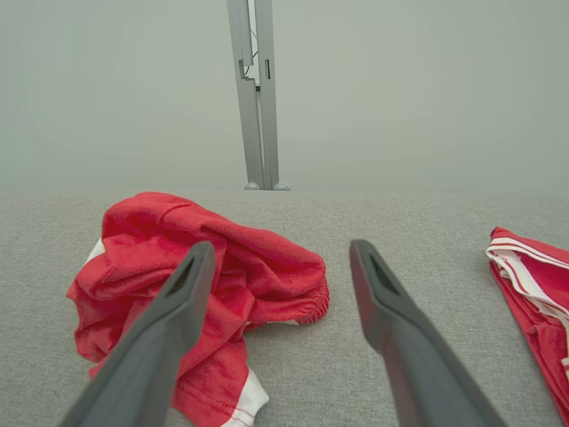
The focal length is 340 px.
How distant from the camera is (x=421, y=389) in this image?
0.210 ft

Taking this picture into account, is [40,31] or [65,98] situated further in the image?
[65,98]

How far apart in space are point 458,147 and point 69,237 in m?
0.69

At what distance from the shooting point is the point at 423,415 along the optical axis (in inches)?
2.38

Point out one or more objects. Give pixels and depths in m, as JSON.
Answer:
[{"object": "garment", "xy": [229, 306], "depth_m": 0.218}]

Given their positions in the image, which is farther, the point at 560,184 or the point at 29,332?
the point at 560,184

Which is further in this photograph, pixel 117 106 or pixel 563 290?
pixel 117 106

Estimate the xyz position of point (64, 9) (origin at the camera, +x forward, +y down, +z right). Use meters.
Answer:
(0.653, -0.411, -0.441)

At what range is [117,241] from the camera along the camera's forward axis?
19.7cm

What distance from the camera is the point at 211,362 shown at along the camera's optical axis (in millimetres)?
205

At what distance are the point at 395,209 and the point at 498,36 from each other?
41.6cm

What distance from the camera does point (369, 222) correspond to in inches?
15.31

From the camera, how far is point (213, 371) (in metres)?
0.20

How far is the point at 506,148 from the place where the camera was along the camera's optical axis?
0.68 meters

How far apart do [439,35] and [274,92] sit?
1.016 ft

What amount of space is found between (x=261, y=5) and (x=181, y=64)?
196 millimetres

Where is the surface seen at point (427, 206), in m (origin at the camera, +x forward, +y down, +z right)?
(0.423, -0.007, 0.175)

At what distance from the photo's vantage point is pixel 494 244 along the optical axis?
299 mm
